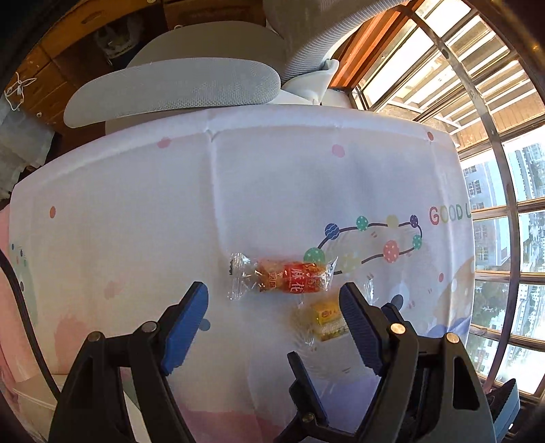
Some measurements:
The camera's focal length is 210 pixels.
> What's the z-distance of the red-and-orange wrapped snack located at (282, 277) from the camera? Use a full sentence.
The distance between the lens and the red-and-orange wrapped snack located at (282, 277) is 13.4 cm.
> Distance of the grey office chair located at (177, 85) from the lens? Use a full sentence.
The scene depth at the grey office chair located at (177, 85) is 14.0 cm.
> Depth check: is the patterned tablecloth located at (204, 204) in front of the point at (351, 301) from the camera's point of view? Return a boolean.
False
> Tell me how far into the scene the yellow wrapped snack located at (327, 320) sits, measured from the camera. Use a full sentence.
The distance between the lens and the yellow wrapped snack located at (327, 320) is 13.9 cm.
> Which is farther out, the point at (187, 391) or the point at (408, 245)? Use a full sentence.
Depth comparison of the point at (187, 391) and the point at (408, 245): the farther is the point at (408, 245).
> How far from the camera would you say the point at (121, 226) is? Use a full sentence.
The camera sees the point at (121, 226) at a depth of 13.9 cm.
